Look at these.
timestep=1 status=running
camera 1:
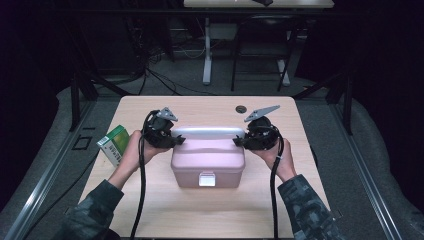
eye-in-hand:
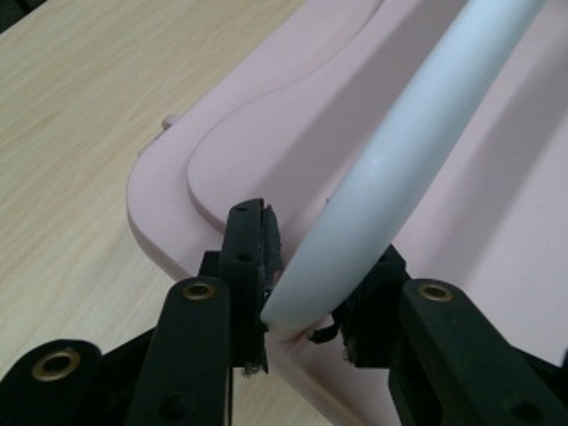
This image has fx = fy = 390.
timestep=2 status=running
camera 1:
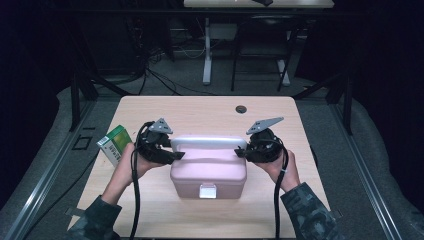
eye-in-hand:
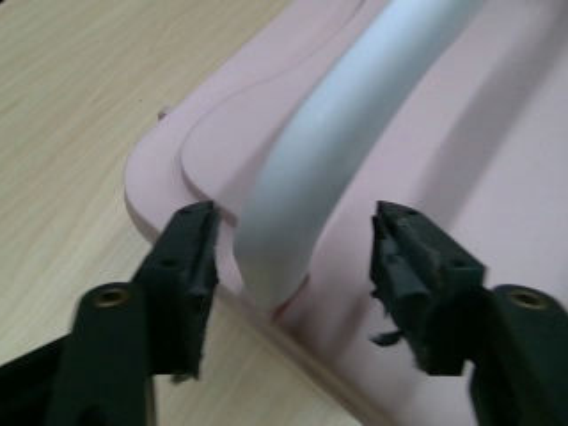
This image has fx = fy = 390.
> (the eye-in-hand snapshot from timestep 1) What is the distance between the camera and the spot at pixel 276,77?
166 mm
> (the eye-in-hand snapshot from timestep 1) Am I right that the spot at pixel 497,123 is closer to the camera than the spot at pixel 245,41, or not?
yes
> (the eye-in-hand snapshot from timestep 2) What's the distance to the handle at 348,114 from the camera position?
67 mm
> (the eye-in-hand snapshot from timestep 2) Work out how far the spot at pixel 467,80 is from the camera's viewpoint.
165 mm
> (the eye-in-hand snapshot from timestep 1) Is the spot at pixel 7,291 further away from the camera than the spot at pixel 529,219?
yes
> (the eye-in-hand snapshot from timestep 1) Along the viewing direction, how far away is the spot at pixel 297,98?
151 mm
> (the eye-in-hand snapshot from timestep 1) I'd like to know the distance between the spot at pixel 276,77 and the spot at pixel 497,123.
89 mm
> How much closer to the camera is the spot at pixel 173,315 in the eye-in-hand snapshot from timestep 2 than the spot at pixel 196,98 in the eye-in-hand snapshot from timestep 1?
252 mm
